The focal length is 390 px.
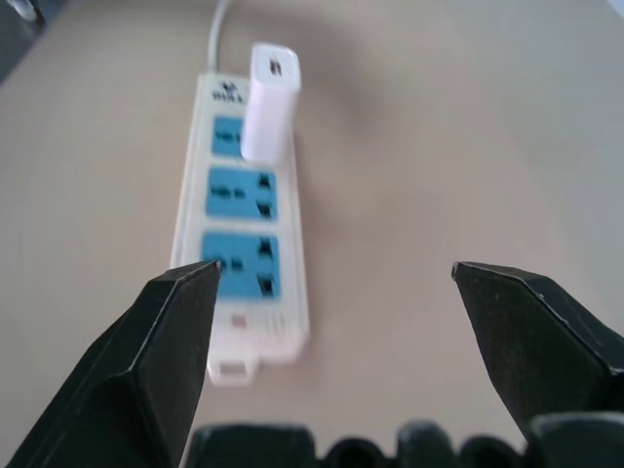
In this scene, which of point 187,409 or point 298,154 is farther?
point 298,154

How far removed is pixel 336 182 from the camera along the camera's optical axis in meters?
0.27

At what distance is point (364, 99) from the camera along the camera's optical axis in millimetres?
327

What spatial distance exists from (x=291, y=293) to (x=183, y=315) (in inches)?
4.28

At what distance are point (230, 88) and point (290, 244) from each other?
0.12m

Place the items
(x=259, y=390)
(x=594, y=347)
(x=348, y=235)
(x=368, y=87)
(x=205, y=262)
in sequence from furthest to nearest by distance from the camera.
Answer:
(x=368, y=87), (x=348, y=235), (x=259, y=390), (x=205, y=262), (x=594, y=347)

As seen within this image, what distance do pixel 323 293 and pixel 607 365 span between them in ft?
0.53

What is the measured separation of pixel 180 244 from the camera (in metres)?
0.18

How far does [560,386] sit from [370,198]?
206mm

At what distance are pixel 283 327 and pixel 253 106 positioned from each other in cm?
11.3

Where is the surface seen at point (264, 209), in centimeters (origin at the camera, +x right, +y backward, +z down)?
(-2.1, -20.5, -1.2)

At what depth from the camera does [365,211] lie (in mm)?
258

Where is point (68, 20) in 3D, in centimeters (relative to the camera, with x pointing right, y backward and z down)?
(-19.1, -31.1, -17.1)

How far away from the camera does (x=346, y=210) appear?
0.834 ft

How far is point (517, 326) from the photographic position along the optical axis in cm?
7.6

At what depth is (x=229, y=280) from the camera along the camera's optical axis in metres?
0.18

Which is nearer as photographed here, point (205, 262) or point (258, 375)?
point (205, 262)

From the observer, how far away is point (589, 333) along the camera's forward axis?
6.3cm

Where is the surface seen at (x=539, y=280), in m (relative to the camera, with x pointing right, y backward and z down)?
(0.046, -0.075, 0.009)

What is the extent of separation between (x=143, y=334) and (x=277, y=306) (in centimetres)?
11.4

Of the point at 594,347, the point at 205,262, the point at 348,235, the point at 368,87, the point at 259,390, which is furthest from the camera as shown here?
the point at 368,87

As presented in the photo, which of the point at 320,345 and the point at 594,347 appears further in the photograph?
the point at 320,345

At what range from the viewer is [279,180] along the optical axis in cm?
21.9
